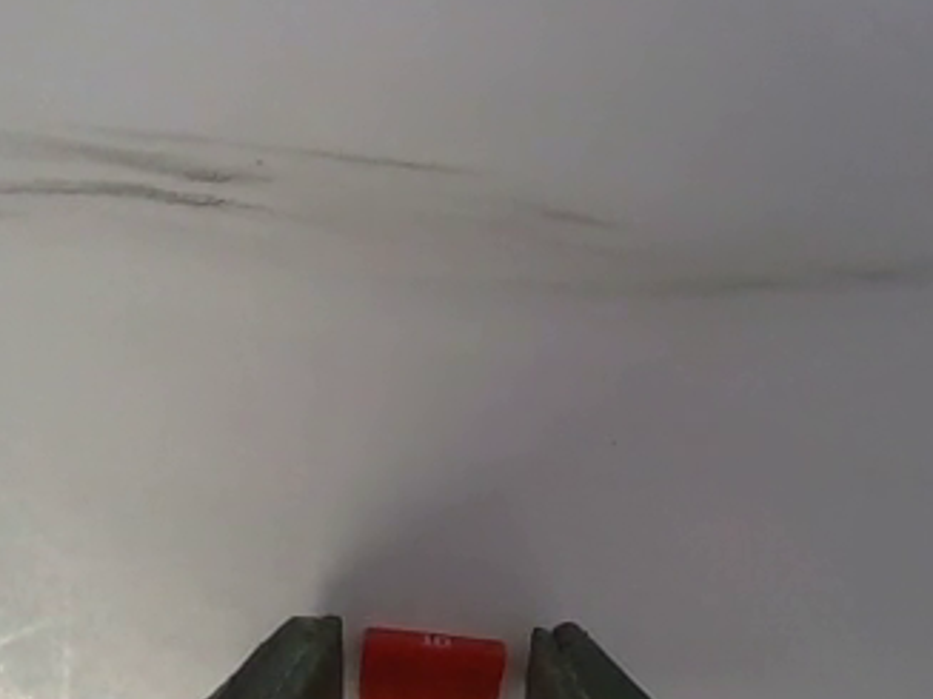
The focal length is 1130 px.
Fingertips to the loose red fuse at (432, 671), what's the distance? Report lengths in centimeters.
approx. 0.5 centimeters
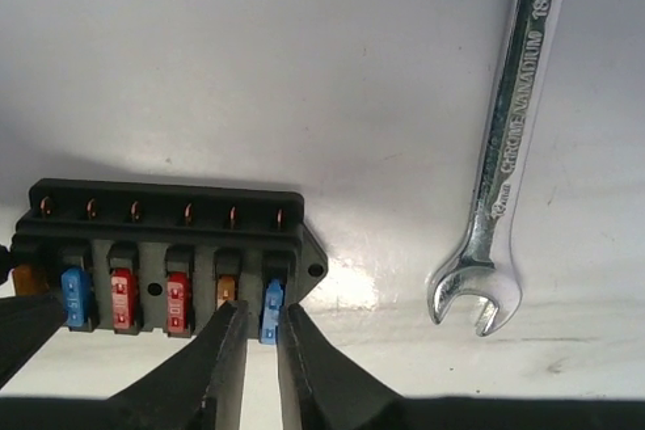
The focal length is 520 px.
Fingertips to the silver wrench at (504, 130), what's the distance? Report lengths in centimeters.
approx. 10.0 centimeters
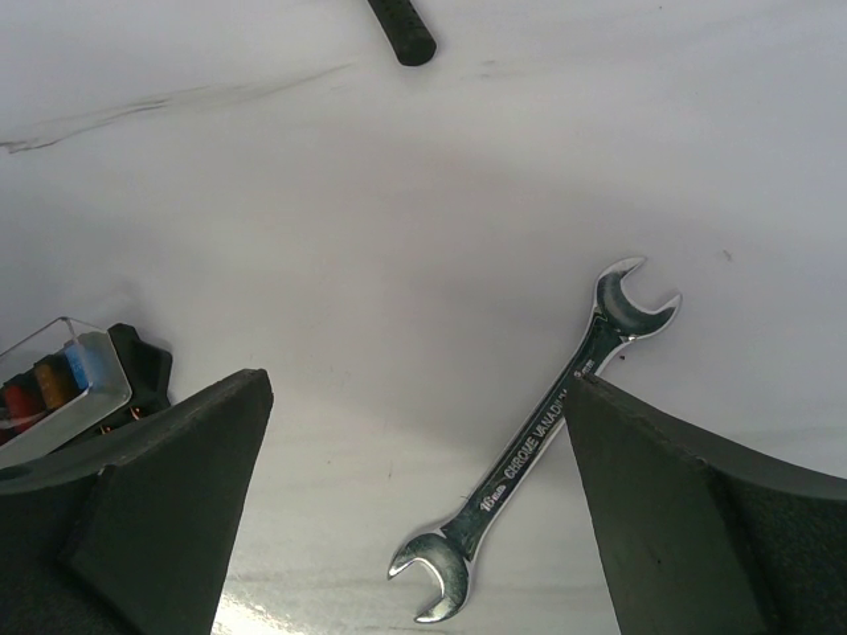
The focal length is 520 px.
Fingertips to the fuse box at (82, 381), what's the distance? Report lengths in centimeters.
approx. 14.7 centimeters
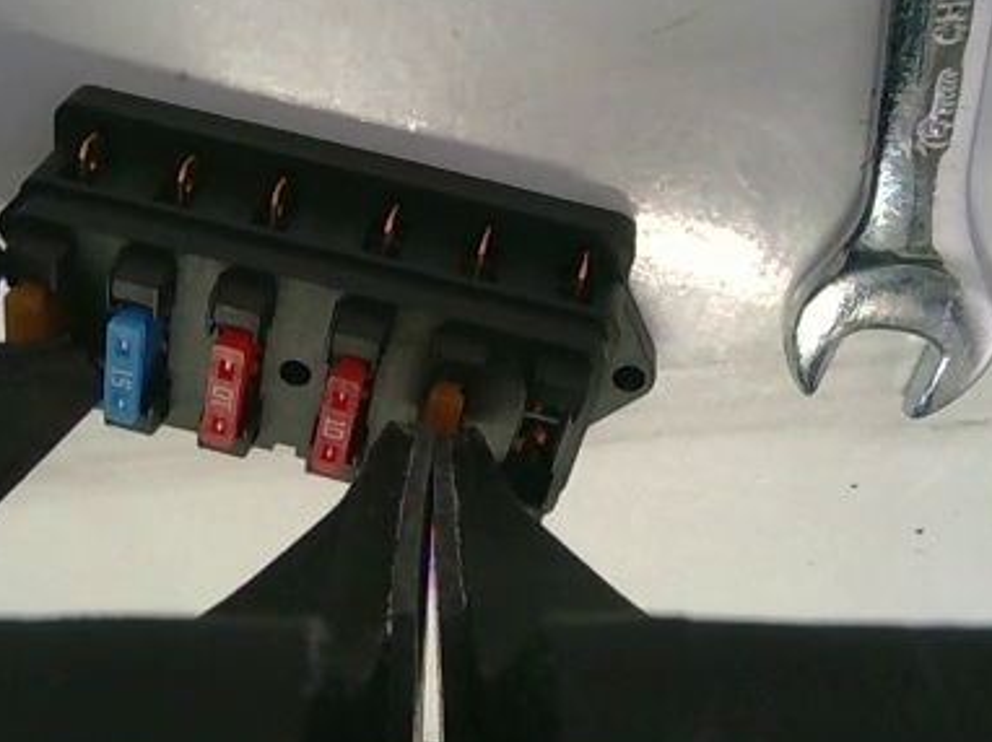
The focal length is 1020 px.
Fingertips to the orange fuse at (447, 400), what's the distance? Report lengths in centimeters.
approx. 0.9 centimeters
